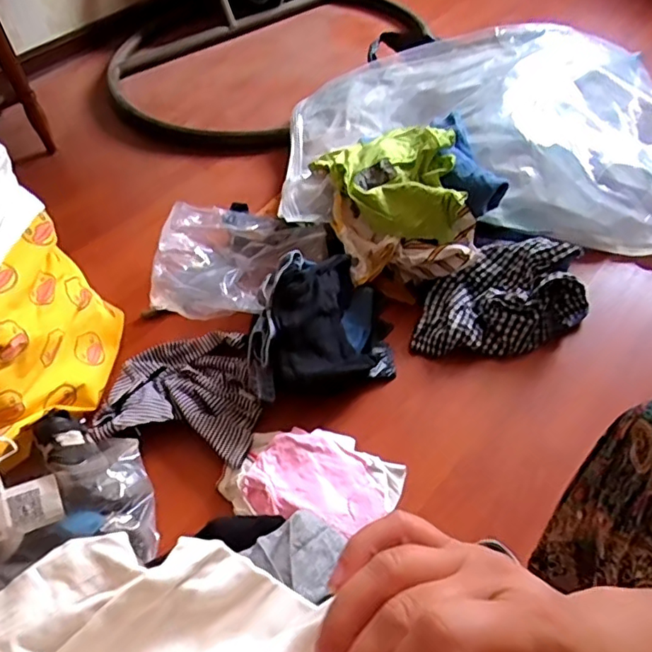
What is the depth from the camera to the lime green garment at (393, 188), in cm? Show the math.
Edge pixels: (310, 165), (454, 165)
True size parallel to the image plane ~ 28.0 cm
Apparent size = 454 - 310 = 144 px
Focal length ~ 560 px
Depth = focal length * true size / apparent size = 560 * 28.0 / 144 = 108.9 cm
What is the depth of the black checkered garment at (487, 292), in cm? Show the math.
Edge pixels: (412, 332), (588, 312)
True size parallel to the image plane ~ 32.1 cm
Apparent size = sqrt((588 - 412)**2 + (332 - 312)**2) = 177 px
Depth = focal length * true size / apparent size = 560 * 32.1 / 177 = 101.6 cm
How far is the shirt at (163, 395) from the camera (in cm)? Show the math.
Edge pixels: (94, 414), (260, 414)
True size parallel to the image plane ~ 27.8 cm
Apparent size = 260 - 94 = 166 px
Depth = focal length * true size / apparent size = 560 * 27.8 / 166 = 93.8 cm
